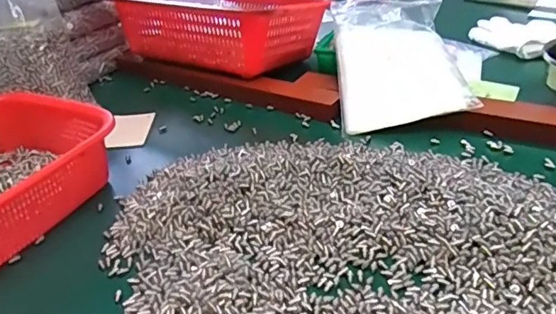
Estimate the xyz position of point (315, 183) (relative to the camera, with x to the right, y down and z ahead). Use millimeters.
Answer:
(37, 26, 496)

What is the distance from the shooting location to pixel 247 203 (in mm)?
466

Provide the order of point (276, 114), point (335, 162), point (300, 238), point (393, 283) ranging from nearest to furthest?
point (393, 283) → point (300, 238) → point (335, 162) → point (276, 114)

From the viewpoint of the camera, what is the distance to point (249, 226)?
17.69 inches

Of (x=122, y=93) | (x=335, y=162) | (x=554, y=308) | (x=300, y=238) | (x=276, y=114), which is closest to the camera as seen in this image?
(x=554, y=308)

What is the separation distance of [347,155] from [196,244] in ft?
0.61

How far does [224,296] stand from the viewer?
38.2 cm

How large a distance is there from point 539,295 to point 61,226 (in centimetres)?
41.1

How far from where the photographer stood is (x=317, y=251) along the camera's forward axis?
41.9 cm

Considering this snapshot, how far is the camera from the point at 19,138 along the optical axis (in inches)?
23.32

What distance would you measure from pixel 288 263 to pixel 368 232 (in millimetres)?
76

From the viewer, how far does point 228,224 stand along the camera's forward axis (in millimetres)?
453

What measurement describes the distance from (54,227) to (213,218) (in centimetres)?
15.7

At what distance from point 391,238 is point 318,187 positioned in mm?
95

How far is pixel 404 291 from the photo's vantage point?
1.246 ft

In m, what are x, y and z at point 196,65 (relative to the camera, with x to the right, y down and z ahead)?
(-0.122, -0.136, 0.735)

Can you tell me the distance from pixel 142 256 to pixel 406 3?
49.9cm

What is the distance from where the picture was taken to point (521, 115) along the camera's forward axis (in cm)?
56.5

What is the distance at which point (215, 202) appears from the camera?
46.8 cm

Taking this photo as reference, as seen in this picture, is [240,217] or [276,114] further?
[276,114]

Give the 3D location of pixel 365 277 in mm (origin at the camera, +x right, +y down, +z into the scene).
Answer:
(68, 94, 396)

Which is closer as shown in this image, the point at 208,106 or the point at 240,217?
the point at 240,217

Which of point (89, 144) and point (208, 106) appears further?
point (208, 106)
